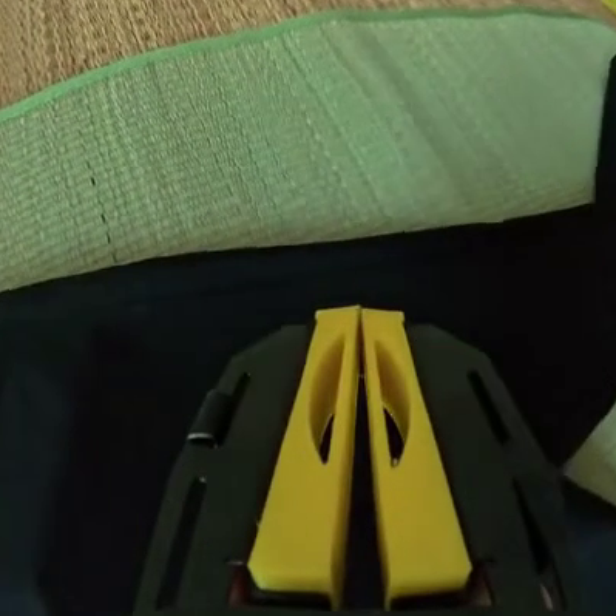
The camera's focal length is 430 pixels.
Q: Please report the distance between the lens and the point at (605, 550). Measure in inches. Round it. Tell me briefly.
A: Approximately 8 in.
Q: If you measured from the camera, would the point at (48, 179) or the point at (354, 42) be closer? Tell me briefly.
A: Pretty sure it's the point at (48, 179).
Q: Please report the distance between the lens and the point at (54, 125). Measure in inches. Round it. Tell me briefly.
A: Maybe 10 in.
Q: i need the depth for the point at (289, 67)
Measure in inches. Round it. Tell me briefly.
A: Depth: 12 in.
Q: What distance separates the point at (48, 179) from the point at (320, 42) in inches? Round it. Tell me briefly.
A: Straight line: 9 in.
Q: Distance of the point at (71, 68) from the lens in inches? Round it. Tell me briefly.
A: 11 in or so.
Q: How far off is the point at (320, 42) from whoever took this picture in inches? Round it. Tell me briefly.
A: Looks like 12 in.
